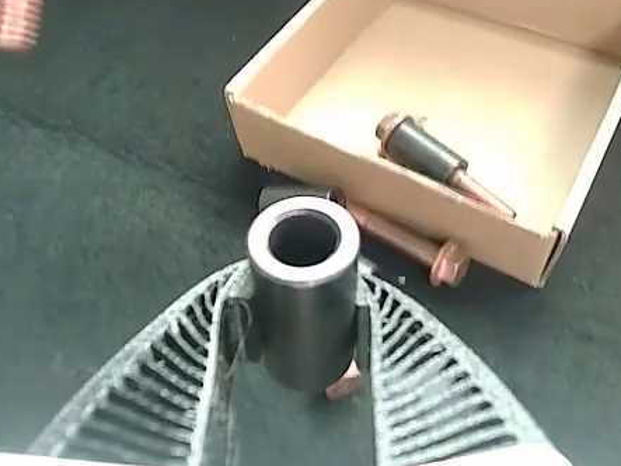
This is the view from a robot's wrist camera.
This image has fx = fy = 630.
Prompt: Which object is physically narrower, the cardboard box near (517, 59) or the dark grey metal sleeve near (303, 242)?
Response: dark grey metal sleeve

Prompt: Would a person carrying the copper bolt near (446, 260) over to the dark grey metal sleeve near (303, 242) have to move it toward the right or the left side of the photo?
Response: left

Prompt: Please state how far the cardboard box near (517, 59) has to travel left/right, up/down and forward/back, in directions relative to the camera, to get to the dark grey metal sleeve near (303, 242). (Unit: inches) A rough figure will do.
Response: left: 4, down: 3 and back: 9

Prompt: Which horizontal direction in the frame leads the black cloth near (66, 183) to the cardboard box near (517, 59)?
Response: right

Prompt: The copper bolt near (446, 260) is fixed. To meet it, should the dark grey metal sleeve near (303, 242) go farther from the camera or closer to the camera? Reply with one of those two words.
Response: farther

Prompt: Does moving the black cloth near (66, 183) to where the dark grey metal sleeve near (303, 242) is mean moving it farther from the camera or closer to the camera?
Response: closer

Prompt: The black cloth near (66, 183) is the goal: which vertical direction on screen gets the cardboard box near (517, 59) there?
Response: down

